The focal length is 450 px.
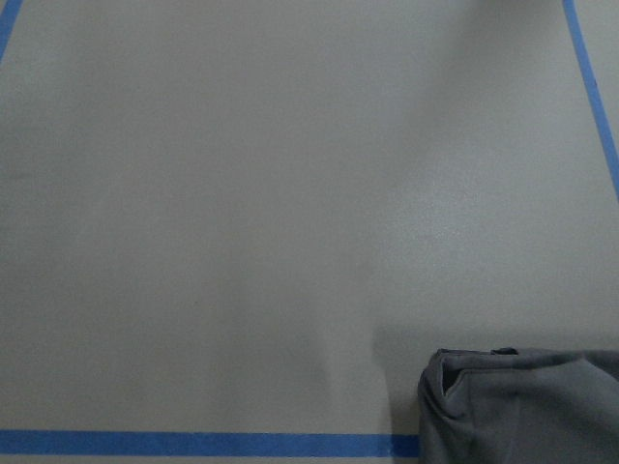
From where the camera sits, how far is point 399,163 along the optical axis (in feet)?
0.912

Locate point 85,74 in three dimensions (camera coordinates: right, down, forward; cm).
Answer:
(-13.7, -9.8, 27.4)

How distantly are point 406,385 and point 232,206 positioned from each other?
13.3 cm

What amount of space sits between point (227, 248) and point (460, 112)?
180mm

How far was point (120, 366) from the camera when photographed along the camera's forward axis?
21.3 cm

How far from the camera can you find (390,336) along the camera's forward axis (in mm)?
235

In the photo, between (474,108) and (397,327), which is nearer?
(397,327)

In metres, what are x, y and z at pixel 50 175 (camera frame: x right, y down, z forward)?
(-0.142, -0.032, 0.246)

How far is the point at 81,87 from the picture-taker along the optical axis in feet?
0.888

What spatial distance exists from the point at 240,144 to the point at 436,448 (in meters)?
0.194

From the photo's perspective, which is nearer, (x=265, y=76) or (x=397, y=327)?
(x=397, y=327)

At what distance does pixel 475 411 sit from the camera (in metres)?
0.225

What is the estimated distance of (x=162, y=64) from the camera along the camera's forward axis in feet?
0.933

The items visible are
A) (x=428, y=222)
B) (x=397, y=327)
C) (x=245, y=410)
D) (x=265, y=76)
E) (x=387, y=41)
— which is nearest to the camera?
(x=245, y=410)

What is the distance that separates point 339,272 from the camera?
0.246 meters

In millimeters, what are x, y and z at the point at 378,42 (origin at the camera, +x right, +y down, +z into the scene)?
(48, -135, 315)

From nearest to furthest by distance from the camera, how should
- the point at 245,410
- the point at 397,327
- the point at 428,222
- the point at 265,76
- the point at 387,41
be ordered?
1. the point at 245,410
2. the point at 397,327
3. the point at 428,222
4. the point at 265,76
5. the point at 387,41

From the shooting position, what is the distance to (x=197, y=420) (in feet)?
0.684

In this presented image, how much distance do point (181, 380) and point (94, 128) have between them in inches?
6.03

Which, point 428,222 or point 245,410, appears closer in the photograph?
point 245,410

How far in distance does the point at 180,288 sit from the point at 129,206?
0.055 m

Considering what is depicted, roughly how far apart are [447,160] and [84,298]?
22.1 cm

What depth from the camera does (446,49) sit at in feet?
1.053
